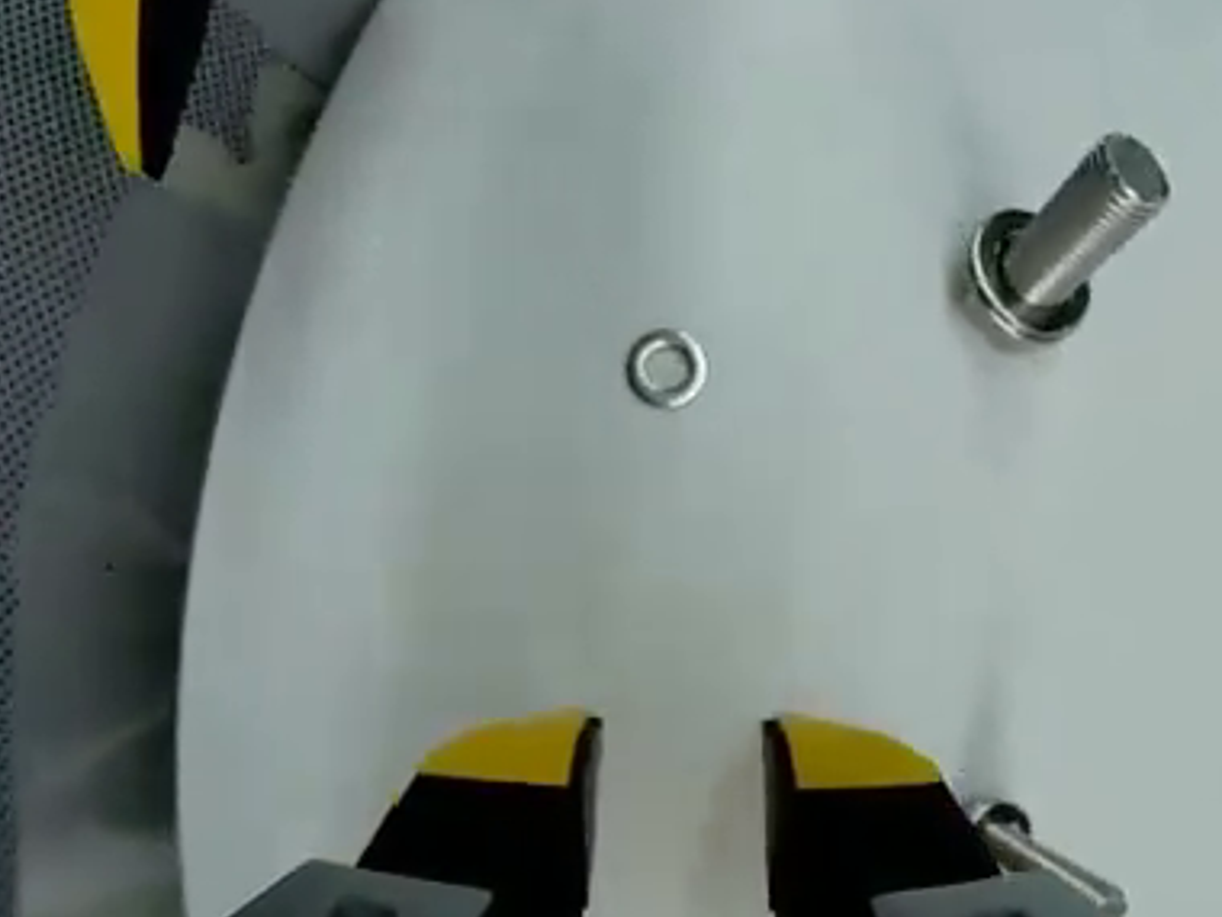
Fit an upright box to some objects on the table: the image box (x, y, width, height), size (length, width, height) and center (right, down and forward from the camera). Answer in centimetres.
1. large metal bolt: [968, 135, 203, 209]; [3.3, 2.4, 6.5]; [9.7, -4.5, 12.5] cm

